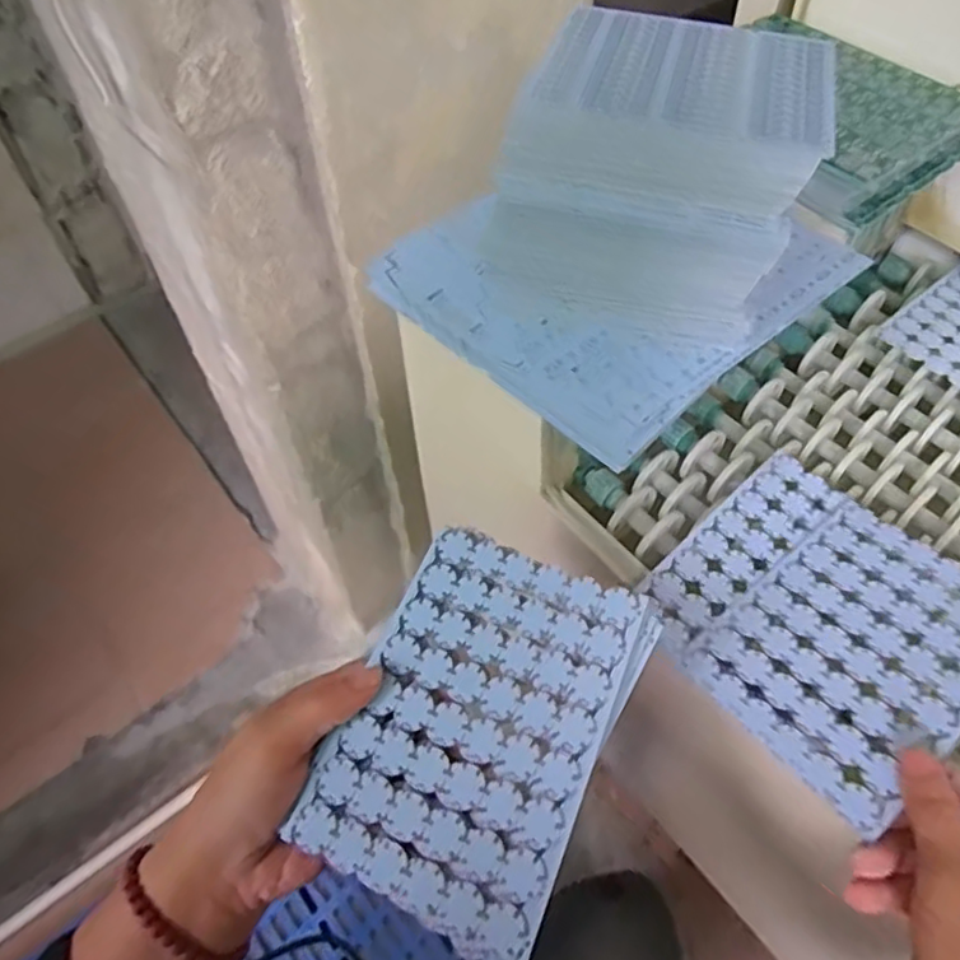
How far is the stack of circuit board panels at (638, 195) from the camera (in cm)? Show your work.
Endpoints: (512, 108), (832, 154)
True span: about 17.0 cm
Span in pixels = sqrt((832 - 512)^2 + (154 - 108)^2) = 323 px
Focal length: about 750 px
Depth = focal length * true span / span in pixels = 750 * 17.0 / 323 = 39.5 cm
